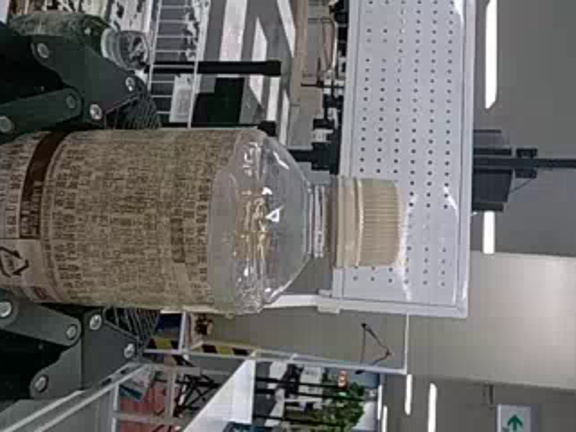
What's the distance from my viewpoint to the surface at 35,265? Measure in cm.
11.5 cm.
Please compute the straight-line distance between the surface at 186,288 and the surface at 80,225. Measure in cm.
3.4 cm.
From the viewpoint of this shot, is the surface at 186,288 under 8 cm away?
No.
